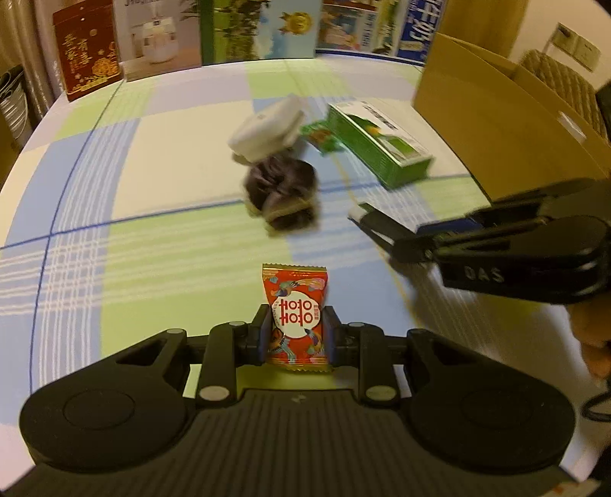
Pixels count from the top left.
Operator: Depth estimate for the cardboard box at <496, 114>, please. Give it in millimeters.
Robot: 230 millimeters.
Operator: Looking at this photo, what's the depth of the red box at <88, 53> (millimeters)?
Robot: 287 millimeters.
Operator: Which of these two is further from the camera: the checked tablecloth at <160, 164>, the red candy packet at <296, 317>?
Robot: The checked tablecloth.
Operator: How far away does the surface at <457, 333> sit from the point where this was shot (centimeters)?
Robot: 18.4 centimeters.
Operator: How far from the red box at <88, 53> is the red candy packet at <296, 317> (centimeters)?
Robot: 50.5 centimeters.
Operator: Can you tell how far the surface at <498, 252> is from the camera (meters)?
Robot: 0.094 meters.
